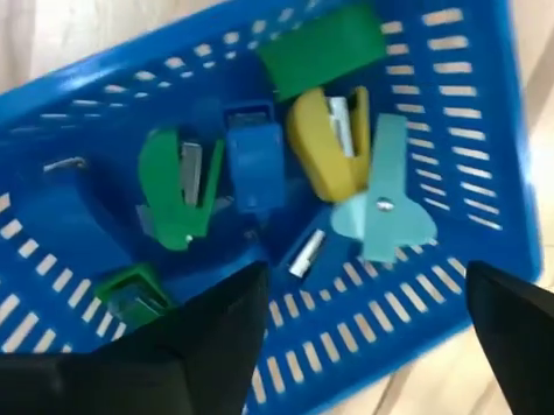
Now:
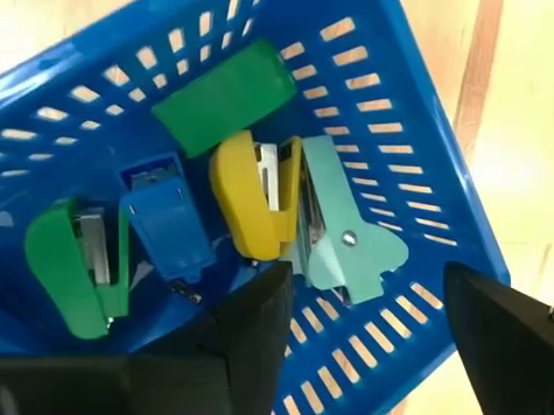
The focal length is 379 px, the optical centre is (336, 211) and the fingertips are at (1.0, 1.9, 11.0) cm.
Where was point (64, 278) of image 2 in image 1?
[163, 192]
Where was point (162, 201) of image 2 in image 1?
[258, 141]
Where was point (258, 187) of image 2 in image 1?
[332, 135]
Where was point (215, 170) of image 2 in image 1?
[292, 120]
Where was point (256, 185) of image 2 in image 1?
[330, 134]
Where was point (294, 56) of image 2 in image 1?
[391, 33]
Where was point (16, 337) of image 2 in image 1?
[118, 235]
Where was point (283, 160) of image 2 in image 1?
[354, 109]
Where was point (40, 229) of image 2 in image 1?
[153, 147]
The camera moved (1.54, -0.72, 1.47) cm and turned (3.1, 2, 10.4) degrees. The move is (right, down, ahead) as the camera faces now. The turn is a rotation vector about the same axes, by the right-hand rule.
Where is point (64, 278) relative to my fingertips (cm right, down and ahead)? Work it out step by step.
Match in image 1: (163, 192)
Lens distortion: small
Without the rotation = (163, 192) rotated by (-3.1, -2, -10.4) degrees = (148, 246)
Shift in x = 148 - 64 = 84 px
Pixels from centre = 148 - 336 = -188 px
Depth = (focal length * move right - pixels from centre * move ahead) / shift = (379 * 1.54 - (-188) * 1.47) / 84 = (583.66 - (-276.36)) / 84 = 860.02 / 84 = 10.2 cm
Right of the camera = (x - centre x) * depth / focal length = (64 - 336) * 10.2 / 379 = -7.3 cm
Down from the camera = (y - centre y) * depth / focal length = (278 - 211) * 10.2 / 379 = 1.8 cm
From the fingertips = (right, down, depth) - fingertips = (-7.3, 1.8, 10.2) - (1.0, 1.9, 11.0) = (-8.3, -0.1, -0.8) cm
Between the fingers? no
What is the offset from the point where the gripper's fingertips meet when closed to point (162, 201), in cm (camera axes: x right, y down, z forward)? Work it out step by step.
Match in image 1: (258, 141)
Lens distortion: small
Without the rotation = (258, 141) rotated by (-3.1, -2, -10.4) degrees = (235, 178)
Shift in x = 235 - 162 = 73 px
Pixels from centre = 235 - 336 = -101 px
Depth = (focal length * move right - pixels from centre * move ahead) / shift = (379 * 1.54 - (-101) * 1.47) / 73 = (583.66 - (-148.47)) / 73 = 732.13 / 73 = 10.0 cm
Right of the camera = (x - centre x) * depth / focal length = (162 - 336) * 10.0 / 379 = -4.6 cm
Down from the camera = (y - centre y) * depth / focal length = (201 - 211) * 10.0 / 379 = -0.3 cm
From the fingertips = (right, down, depth) - fingertips = (-4.6, -0.3, 10.0) - (1.0, 1.9, 11.0) = (-5.6, -2.2, -1.0) cm
Between the fingers? no
